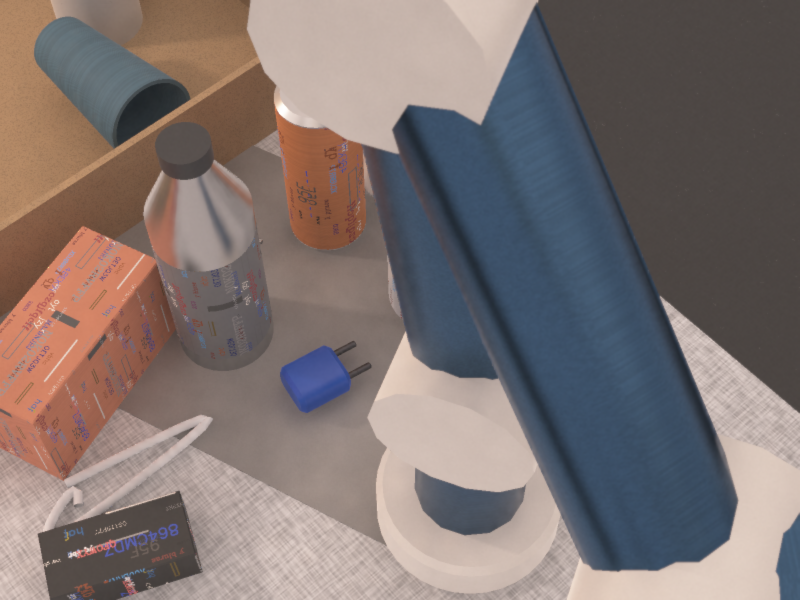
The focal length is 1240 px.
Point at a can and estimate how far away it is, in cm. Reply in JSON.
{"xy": [320, 179], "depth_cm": 78.8}
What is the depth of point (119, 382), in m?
0.777
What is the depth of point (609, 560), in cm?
44.2
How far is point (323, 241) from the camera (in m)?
0.843
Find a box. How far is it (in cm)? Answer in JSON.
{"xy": [78, 349], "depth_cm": 72.5}
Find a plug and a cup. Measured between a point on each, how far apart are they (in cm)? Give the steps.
Plug: at (318, 377), depth: about 77.6 cm
Cup: at (106, 80), depth: about 84.6 cm
Offset across the image: about 24.9 cm
Depth offset = 84.6 - 77.6 = 7.0 cm
Total distance = sqrt(offset across the image^2 + depth offset^2) = sqrt(24.9^2 + 7.0^2) = 25.9 cm
